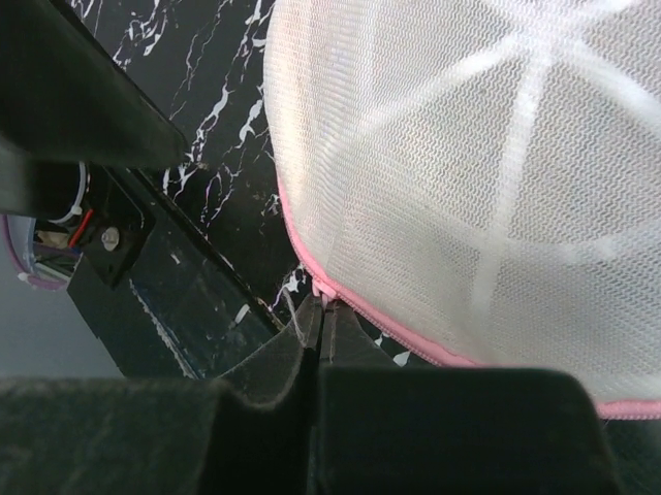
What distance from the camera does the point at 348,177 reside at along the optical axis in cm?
12.4

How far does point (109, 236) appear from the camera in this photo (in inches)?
14.10

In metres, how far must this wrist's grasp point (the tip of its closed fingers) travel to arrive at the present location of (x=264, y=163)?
0.161

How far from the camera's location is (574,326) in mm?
95

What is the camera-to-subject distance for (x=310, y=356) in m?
0.091

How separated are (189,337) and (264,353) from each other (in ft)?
0.780

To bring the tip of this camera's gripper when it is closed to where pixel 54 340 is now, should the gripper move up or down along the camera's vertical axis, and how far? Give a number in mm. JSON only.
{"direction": "down", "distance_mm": 63}

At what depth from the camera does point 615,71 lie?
0.084 metres

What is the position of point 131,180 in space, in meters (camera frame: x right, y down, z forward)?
(-0.159, -0.053, 0.365)

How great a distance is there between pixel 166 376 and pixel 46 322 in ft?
0.565

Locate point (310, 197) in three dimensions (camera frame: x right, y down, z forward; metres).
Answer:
(-0.006, -0.015, 0.132)

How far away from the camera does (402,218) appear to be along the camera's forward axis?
0.114 metres

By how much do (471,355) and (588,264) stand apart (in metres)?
0.035

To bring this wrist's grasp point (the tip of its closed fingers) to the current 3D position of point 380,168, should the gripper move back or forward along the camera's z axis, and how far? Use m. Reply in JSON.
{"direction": "back", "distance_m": 0.032}

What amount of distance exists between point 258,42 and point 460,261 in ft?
0.824

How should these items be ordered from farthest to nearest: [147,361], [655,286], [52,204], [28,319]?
[28,319]
[52,204]
[147,361]
[655,286]

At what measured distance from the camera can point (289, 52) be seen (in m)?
0.135

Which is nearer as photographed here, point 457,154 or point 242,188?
point 457,154

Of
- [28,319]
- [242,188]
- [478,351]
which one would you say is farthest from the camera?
[28,319]

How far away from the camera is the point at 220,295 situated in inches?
11.84

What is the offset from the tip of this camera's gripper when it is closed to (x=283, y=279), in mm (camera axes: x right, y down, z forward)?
(-26, 0, 121)

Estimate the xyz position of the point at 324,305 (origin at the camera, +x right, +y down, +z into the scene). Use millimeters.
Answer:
(-1, 17, 130)

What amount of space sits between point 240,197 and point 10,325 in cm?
31.4

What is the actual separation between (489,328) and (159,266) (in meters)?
0.284

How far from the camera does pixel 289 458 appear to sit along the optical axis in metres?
0.056

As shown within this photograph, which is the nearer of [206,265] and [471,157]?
[471,157]

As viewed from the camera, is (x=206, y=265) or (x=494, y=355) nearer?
(x=494, y=355)
